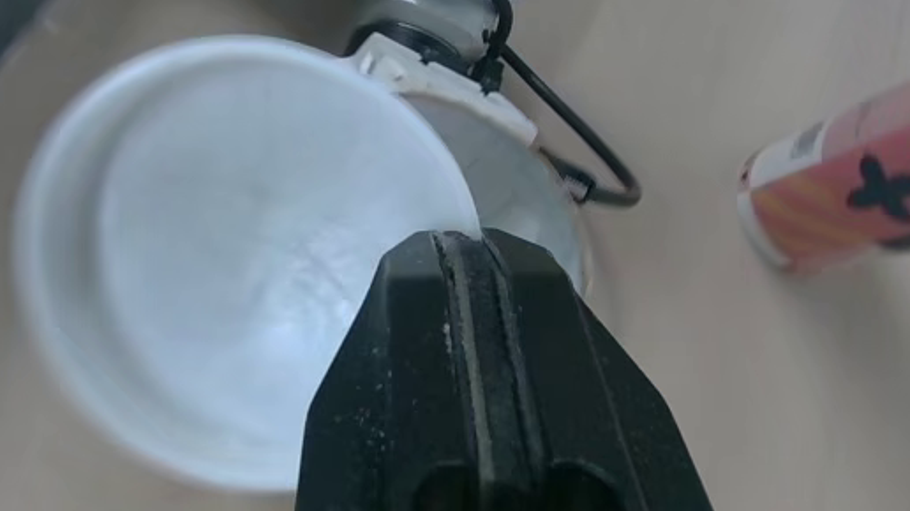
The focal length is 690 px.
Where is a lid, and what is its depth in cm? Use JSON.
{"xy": [231, 337], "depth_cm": 11.4}
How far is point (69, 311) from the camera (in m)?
0.103
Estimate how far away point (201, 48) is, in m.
0.100
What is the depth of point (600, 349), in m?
0.068
